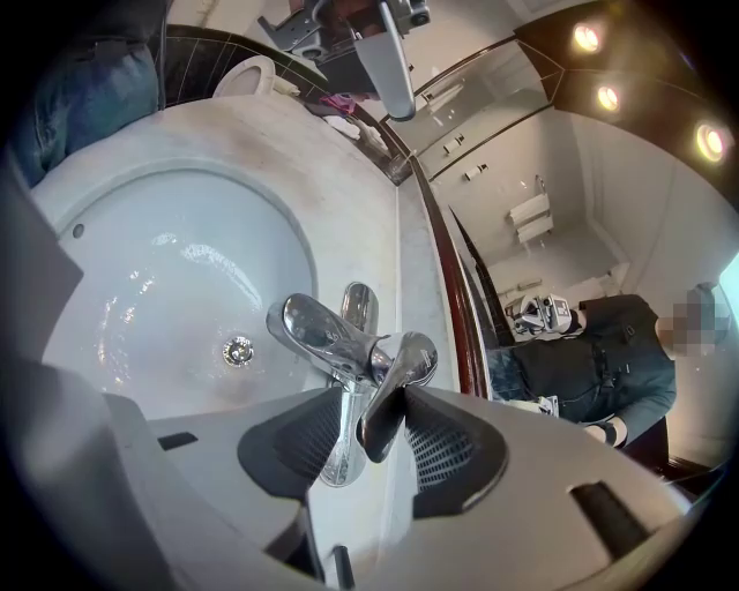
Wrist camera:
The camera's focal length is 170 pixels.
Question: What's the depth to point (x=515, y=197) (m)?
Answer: I'd estimate 1.012 m.

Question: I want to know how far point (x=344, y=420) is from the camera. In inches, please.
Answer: Roughly 6.8 in from the viewpoint.

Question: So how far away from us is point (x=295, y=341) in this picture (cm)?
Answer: Looks like 8.9 cm.

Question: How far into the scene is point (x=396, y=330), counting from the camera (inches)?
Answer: The camera is 11.8 in from point (x=396, y=330).

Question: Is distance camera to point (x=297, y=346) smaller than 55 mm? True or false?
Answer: false

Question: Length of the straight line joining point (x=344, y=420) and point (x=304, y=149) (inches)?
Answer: Best guess: 20.5 in.

